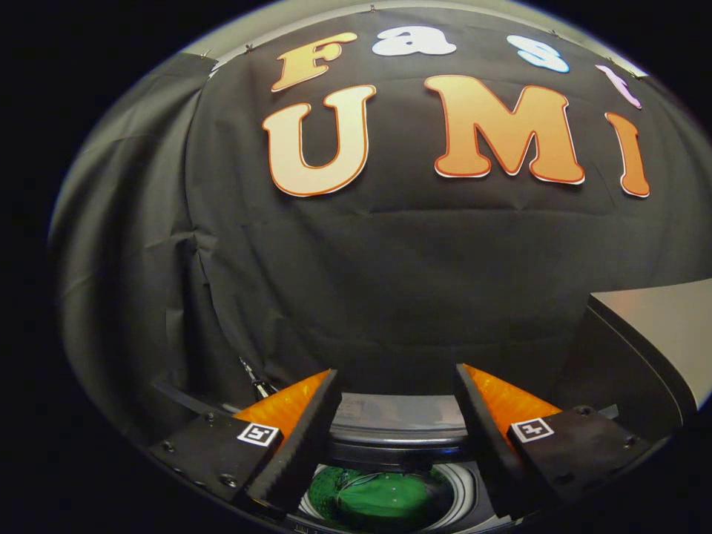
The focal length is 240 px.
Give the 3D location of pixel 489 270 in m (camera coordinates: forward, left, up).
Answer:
(0.499, -0.310, -0.008)

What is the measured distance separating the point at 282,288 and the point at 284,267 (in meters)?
0.083

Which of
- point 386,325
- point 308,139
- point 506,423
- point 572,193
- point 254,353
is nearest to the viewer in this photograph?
point 506,423

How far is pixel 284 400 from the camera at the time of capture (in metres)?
0.102

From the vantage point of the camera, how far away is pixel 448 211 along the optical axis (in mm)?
488

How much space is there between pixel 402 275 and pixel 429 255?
88 millimetres

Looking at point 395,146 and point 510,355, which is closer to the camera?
point 395,146

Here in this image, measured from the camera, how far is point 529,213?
0.424m

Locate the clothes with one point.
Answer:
(380, 497)

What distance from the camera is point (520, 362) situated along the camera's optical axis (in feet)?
1.762

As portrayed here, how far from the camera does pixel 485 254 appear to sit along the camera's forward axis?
1.610 feet

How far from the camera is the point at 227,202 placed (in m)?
0.638

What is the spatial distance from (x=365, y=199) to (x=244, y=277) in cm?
47.9

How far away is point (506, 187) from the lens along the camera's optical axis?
424 mm

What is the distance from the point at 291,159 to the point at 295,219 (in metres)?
0.190

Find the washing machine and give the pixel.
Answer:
(391, 423)

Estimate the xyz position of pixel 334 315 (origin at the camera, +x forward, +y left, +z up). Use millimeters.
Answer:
(681, 64, -160)

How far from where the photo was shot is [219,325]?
67.1 centimetres

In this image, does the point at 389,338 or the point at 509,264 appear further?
the point at 389,338
